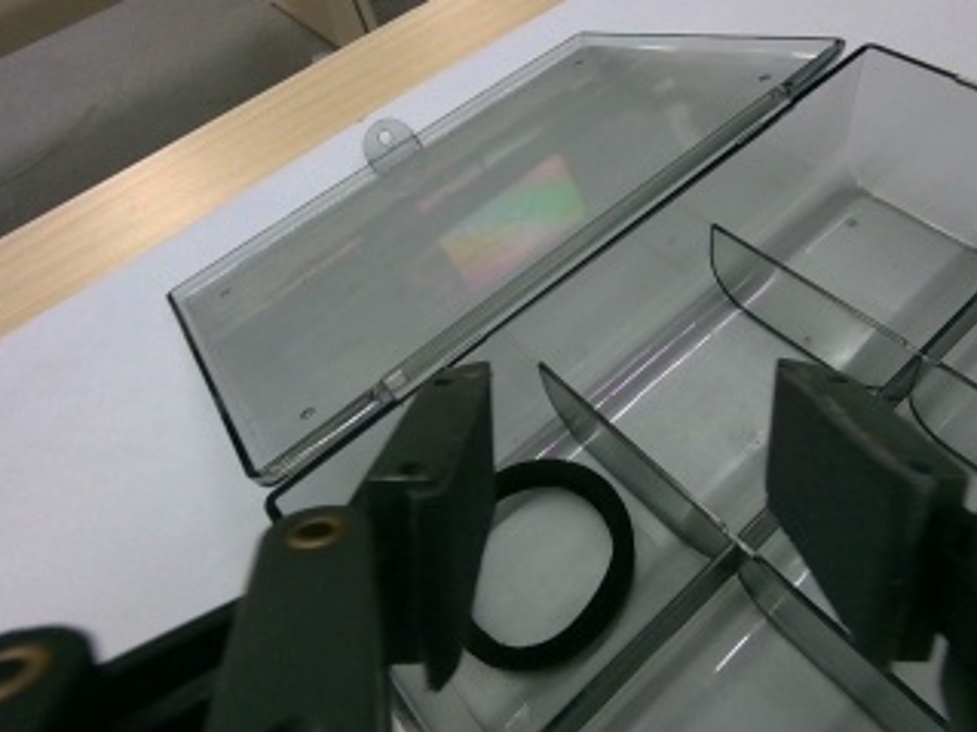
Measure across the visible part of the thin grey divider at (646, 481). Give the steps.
True span ≈ 5.4 cm
Endpoints: (547, 390), (721, 549)
Apparent span = √((721 - 547)² + (549 - 390)²) = 236 px
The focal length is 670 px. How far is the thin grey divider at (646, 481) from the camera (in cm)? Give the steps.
Depth = focal length × true span / apparent span = 670 × 5.4 / 236 = 15.3 cm
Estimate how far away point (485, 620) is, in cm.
14.6
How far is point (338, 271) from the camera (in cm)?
21.9
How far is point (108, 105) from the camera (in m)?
1.693
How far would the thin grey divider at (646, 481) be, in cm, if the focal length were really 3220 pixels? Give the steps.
Depth = focal length × true span / apparent span = 3220 × 5.4 / 236 = 73.7 cm
